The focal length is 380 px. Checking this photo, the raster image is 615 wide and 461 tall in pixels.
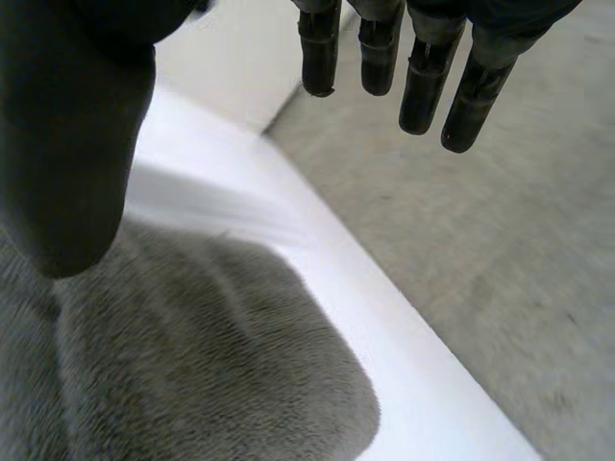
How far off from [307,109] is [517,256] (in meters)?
0.54

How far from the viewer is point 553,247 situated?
56.1 centimetres

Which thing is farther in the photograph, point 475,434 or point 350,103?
point 350,103

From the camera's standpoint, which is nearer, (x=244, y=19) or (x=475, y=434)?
(x=475, y=434)

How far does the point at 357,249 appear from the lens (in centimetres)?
71.4

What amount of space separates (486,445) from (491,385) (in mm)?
145

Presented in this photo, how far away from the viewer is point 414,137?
28.13 inches

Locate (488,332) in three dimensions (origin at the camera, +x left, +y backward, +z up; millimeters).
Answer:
(-293, -597, -167)

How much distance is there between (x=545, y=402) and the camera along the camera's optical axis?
1.776 feet

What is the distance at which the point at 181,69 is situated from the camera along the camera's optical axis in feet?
2.34

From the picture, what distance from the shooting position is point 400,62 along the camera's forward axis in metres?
0.75

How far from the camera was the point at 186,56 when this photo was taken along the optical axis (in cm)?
70.2

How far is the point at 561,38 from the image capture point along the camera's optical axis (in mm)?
591

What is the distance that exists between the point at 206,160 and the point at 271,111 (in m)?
0.39

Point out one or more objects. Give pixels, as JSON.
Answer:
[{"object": "towel", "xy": [202, 364]}]

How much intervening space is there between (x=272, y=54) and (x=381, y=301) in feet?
1.81

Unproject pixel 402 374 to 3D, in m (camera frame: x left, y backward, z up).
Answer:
(-0.117, -0.450, -0.175)

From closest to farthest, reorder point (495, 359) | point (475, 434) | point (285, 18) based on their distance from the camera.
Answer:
point (475, 434) < point (495, 359) < point (285, 18)
